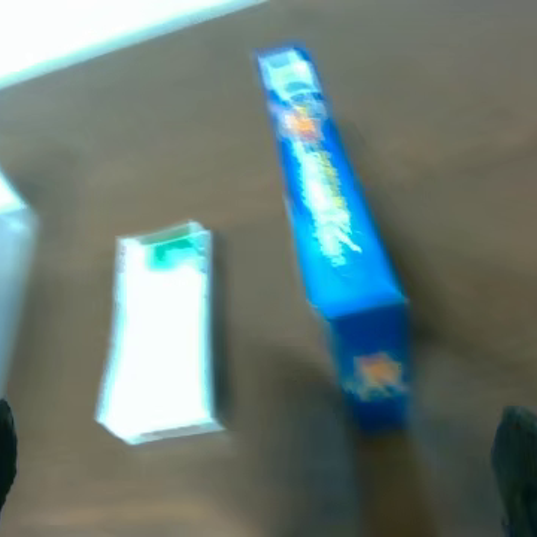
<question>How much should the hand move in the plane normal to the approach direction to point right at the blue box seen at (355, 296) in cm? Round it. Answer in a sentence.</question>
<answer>For the TCP to aim directly at the blue box, the required in-plane correction is 3 centimeters to the right and 0 centimeters up.</answer>
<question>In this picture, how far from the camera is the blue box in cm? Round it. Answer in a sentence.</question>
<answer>Relative to the camera, the blue box sits at a depth of 14 centimeters.</answer>
